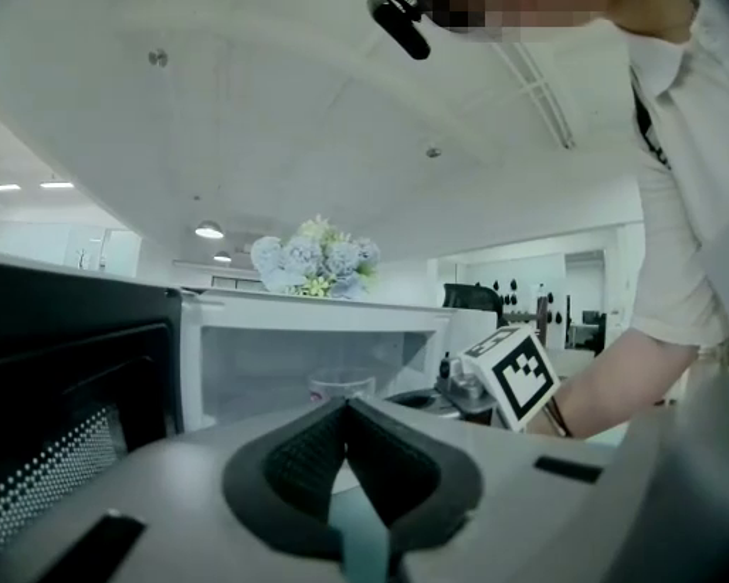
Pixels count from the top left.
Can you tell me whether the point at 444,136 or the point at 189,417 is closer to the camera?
point at 189,417

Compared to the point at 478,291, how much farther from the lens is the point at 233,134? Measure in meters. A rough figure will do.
1.5

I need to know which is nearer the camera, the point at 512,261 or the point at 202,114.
point at 202,114

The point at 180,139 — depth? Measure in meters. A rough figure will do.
2.2

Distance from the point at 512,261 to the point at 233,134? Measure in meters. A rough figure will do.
6.4

